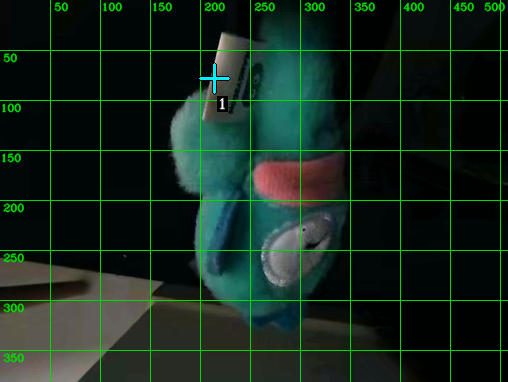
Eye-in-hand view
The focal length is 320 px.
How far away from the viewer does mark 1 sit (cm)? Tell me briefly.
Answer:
Somewhere near 6.9 cm.
